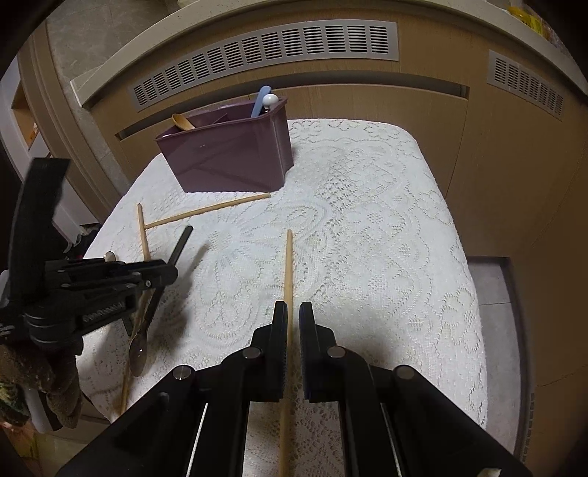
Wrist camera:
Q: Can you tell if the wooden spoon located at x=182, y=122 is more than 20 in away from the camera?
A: Nope
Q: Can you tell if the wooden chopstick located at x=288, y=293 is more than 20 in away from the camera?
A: Nope
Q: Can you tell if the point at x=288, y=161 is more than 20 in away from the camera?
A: Nope
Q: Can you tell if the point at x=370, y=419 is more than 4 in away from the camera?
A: Nope
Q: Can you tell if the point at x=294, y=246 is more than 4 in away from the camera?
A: Yep
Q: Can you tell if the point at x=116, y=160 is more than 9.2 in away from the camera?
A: Yep
